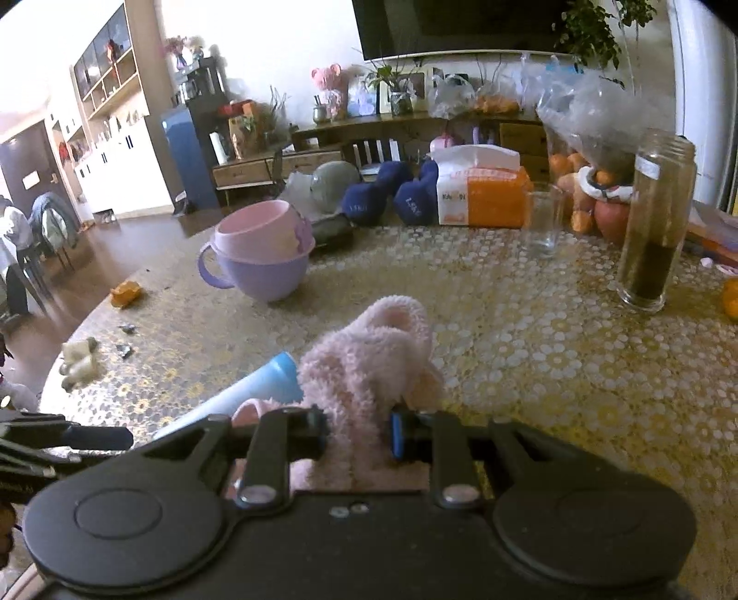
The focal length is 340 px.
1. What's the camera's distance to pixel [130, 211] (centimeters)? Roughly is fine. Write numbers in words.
three hundred twelve centimetres
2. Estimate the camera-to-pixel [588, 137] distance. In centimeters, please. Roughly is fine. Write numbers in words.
twenty-nine centimetres
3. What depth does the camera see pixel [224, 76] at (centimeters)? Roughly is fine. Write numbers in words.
two hundred six centimetres
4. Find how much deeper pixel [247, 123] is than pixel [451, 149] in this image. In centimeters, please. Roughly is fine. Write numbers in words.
one hundred sixty-one centimetres
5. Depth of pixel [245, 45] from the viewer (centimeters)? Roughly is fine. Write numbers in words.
one hundred eighty-one centimetres
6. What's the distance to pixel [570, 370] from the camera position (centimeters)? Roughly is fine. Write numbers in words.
twenty-four centimetres
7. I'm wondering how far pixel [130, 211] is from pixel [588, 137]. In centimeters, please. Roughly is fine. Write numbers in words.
four hundred sixteen centimetres
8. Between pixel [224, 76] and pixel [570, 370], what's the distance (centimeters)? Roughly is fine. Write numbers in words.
two hundred ninety-one centimetres
